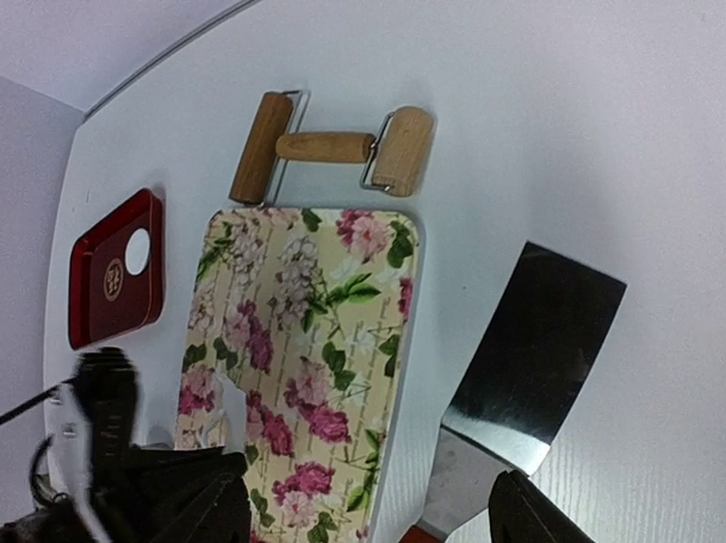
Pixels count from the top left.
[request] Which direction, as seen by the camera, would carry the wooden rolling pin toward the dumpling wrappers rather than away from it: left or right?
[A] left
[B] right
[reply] [A]
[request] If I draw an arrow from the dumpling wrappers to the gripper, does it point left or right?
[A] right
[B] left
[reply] [A]
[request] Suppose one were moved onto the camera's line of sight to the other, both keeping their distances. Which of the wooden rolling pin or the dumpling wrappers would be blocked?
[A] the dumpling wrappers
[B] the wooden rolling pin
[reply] [A]
